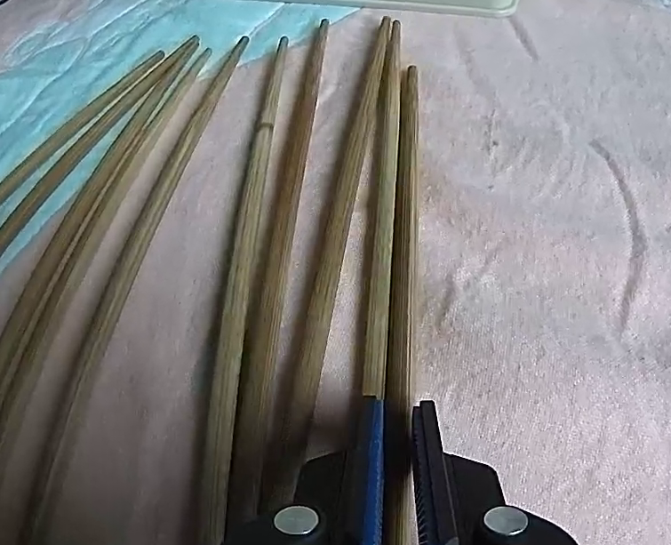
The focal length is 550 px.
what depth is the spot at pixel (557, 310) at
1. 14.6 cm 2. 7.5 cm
1.

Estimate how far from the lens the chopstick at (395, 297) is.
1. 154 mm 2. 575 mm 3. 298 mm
1.

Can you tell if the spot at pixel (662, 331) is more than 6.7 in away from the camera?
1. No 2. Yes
1.

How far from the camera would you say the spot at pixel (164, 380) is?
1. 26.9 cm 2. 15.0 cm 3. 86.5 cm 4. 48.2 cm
2.

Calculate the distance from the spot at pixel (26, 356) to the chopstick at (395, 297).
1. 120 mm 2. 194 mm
1.

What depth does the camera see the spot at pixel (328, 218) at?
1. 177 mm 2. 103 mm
1.

